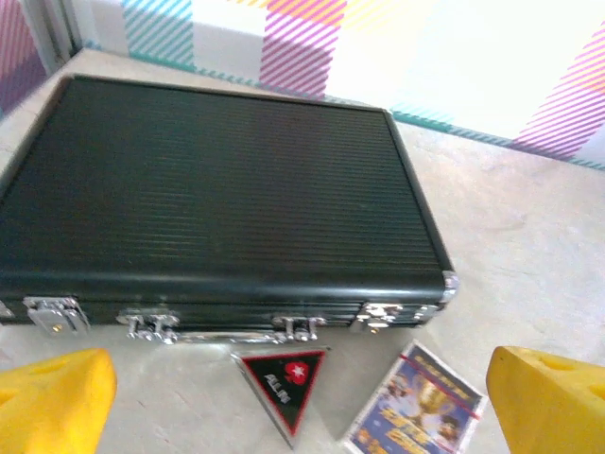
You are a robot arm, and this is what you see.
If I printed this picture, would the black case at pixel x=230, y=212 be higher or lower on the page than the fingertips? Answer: higher
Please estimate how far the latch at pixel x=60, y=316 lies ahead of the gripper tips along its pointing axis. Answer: ~3.9 inches
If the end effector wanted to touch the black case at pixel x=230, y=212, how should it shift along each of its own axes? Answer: left by 1.7 inches; down by 1.0 inches; forward by 6.1 inches
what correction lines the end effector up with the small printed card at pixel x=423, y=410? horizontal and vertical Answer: right by 3.1 inches; down by 5.3 inches
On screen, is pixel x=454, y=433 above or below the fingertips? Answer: below
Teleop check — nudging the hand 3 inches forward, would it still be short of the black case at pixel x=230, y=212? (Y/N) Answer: Y
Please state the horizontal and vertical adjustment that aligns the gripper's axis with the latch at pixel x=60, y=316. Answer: left by 5.4 inches; down by 2.6 inches
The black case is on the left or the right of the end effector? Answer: left
